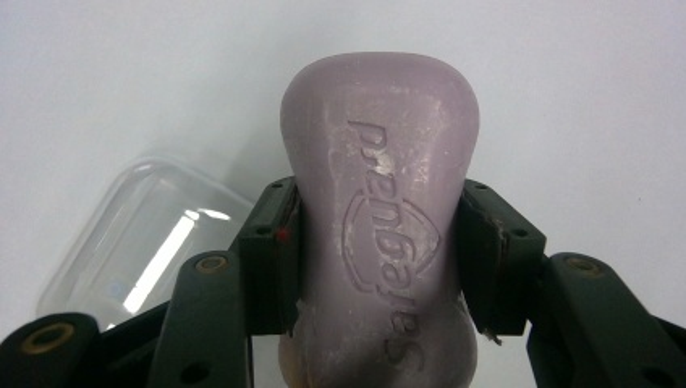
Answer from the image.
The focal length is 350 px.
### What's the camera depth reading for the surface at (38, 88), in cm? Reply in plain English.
About 17 cm from the camera.

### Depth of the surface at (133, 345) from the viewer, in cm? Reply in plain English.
Estimated at 6 cm.

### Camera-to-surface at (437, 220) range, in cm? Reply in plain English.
Estimated at 7 cm.

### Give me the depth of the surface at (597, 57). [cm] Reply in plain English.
Its depth is about 18 cm.

